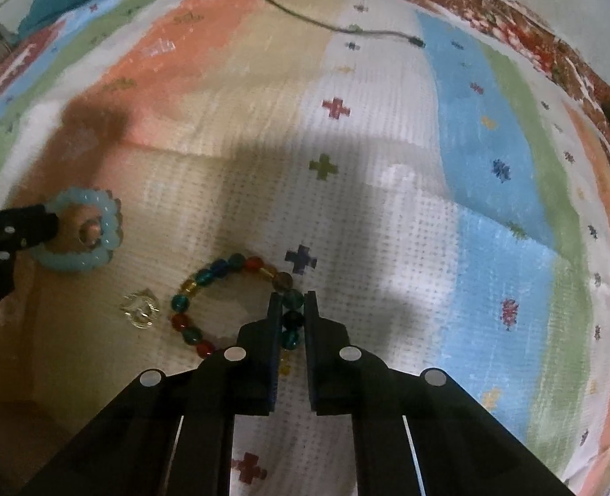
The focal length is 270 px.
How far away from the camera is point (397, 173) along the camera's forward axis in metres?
0.153

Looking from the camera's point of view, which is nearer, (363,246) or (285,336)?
(285,336)

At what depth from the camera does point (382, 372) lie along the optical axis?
2.79 inches

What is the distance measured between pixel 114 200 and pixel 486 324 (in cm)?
23.7

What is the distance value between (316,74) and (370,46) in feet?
0.285

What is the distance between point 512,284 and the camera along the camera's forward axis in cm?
14.2

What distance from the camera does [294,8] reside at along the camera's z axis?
0.228 m

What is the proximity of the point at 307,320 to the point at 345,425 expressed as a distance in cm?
6.4

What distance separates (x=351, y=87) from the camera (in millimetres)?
183

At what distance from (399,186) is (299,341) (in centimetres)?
10.2

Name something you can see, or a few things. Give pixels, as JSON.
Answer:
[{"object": "multicolored bead bracelet", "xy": [209, 275]}]

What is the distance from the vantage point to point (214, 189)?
0.477ft

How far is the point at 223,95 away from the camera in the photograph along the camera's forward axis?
16.8cm

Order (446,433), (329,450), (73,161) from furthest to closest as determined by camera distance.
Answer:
(73,161)
(329,450)
(446,433)

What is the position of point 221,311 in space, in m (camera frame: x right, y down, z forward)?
(-0.040, 0.031, 0.127)

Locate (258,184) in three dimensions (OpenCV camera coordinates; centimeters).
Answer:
(-2.6, -3.5, 14.8)

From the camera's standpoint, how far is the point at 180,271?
0.130 m

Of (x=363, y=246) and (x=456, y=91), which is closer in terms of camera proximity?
(x=363, y=246)
